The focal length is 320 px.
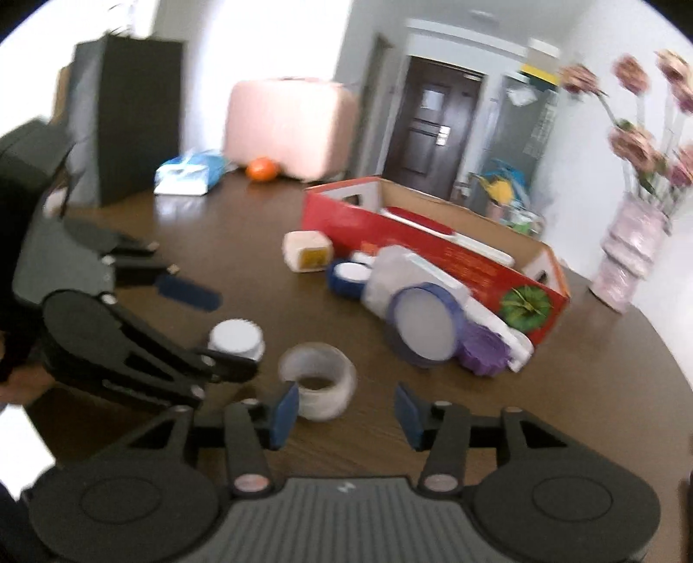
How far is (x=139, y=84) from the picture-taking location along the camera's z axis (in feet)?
1.243

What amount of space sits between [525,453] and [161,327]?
0.260 metres

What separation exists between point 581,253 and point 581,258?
0.144 feet

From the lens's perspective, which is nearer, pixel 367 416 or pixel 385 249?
pixel 367 416

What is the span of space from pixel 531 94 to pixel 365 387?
3.253m

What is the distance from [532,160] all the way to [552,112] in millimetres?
548

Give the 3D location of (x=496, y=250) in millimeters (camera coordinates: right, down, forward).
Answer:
(250, -105, 496)

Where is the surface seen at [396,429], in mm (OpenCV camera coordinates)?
(32, 78, 203)

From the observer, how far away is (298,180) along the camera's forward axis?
69.8 centimetres

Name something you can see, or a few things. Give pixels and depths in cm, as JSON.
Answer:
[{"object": "tape roll", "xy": [318, 375], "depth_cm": 22.1}]

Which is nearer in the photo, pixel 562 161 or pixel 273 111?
pixel 273 111

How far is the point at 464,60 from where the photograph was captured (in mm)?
3347

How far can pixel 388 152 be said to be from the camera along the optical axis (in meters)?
4.507

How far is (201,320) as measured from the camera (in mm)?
251

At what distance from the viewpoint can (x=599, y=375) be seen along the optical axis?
30.5cm

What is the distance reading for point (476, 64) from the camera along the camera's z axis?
3319 mm

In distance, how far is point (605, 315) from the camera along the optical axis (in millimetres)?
474

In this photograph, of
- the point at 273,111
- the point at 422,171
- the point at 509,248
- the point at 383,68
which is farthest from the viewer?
the point at 422,171
